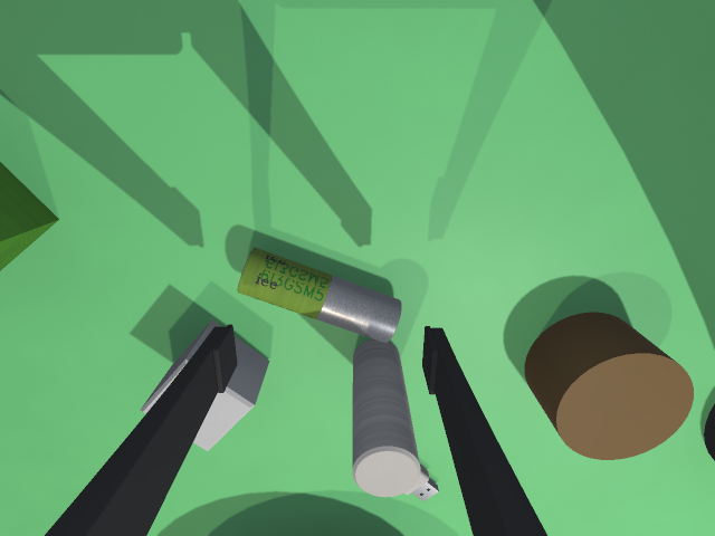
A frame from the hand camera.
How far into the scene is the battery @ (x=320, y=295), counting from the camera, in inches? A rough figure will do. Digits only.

7

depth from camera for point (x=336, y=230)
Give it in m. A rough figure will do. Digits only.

0.18

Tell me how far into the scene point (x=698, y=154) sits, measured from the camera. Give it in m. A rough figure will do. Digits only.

0.17

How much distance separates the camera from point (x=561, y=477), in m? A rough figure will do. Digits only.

0.24

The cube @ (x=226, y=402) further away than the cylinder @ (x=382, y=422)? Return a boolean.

True

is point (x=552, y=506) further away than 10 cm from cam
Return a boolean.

True

